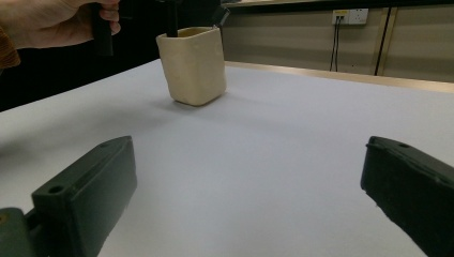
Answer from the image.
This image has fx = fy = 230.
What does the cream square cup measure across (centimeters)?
9.4 cm
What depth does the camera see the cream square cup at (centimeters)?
32.9 cm
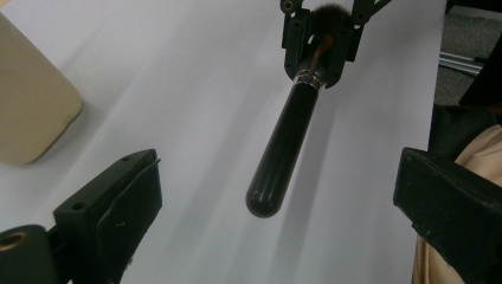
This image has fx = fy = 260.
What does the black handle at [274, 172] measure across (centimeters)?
1.5 cm
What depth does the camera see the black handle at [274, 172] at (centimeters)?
11.5 cm
